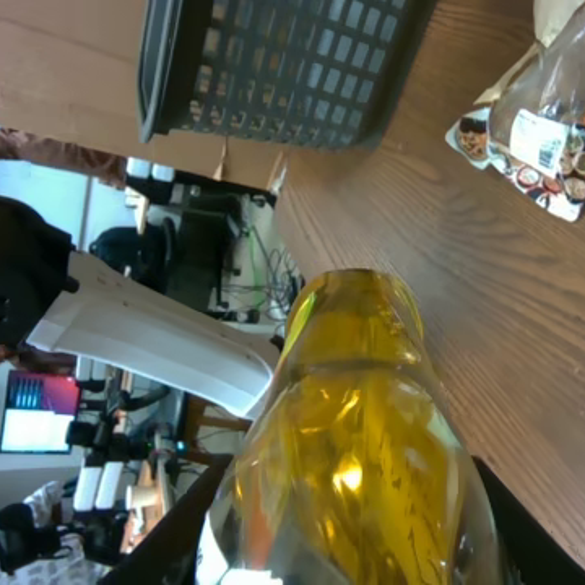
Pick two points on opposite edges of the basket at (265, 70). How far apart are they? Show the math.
True size: about 35.2 cm
Opposite edges: (138, 74), (405, 74)
Apparent size = 405 - 138 = 267 px
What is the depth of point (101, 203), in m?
3.853
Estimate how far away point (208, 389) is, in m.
0.439
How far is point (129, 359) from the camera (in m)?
0.395
